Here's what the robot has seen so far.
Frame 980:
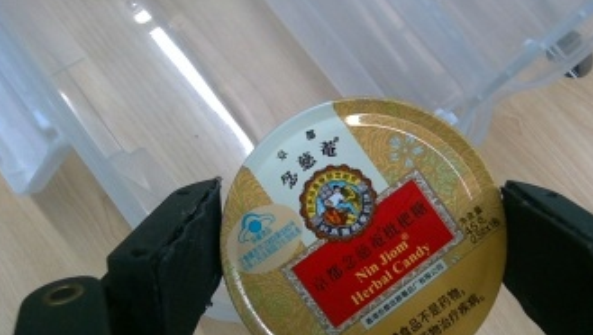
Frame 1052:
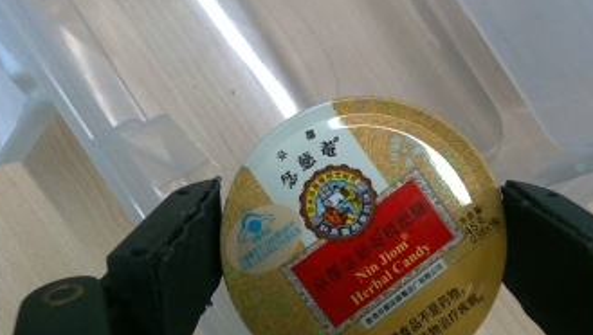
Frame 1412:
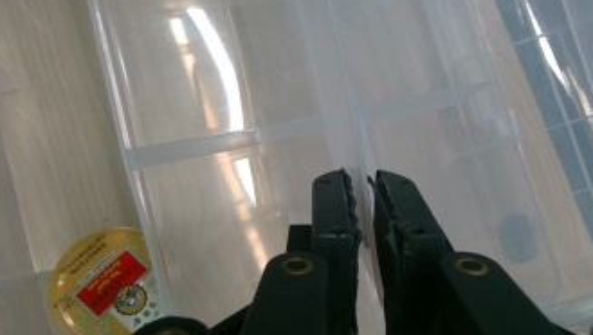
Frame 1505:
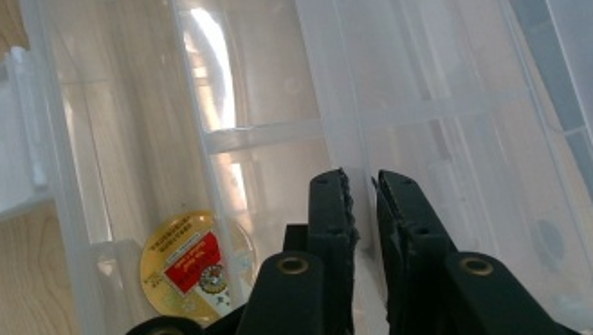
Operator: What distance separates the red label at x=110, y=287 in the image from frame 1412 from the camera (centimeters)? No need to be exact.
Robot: 23 cm
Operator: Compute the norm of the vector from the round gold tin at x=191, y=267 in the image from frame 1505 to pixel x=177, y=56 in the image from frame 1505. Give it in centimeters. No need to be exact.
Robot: 16 cm
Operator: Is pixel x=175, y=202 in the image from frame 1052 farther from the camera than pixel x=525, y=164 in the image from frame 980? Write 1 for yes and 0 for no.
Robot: 0
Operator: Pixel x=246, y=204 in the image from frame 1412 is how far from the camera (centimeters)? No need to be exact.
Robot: 29 cm
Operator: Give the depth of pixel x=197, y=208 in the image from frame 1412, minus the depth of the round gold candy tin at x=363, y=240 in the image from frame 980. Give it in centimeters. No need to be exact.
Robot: 20 cm
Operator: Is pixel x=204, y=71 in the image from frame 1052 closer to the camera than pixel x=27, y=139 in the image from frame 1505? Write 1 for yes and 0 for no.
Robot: 0
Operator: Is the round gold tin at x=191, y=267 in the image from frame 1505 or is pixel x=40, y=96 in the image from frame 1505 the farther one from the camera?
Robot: The round gold tin at x=191, y=267 in the image from frame 1505
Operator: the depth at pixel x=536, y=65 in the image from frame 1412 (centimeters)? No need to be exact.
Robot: 38 cm
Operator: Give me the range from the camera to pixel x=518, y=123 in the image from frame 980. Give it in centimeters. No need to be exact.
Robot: 32 cm
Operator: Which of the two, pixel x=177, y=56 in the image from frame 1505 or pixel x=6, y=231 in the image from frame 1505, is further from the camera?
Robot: Pixel x=177, y=56 in the image from frame 1505
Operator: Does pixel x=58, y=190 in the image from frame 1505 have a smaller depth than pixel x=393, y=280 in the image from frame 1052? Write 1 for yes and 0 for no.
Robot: 0
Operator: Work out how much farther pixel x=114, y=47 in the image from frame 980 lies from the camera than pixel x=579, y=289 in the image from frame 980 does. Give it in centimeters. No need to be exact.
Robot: 24 cm
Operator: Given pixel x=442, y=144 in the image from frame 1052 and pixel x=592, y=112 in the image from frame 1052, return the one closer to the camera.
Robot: Pixel x=442, y=144 in the image from frame 1052
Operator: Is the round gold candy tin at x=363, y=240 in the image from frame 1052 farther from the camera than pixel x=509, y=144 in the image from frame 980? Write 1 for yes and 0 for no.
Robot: 0
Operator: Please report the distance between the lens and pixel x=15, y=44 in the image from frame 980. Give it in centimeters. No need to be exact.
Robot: 19 cm
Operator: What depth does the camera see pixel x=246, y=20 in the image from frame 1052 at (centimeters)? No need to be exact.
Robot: 23 cm
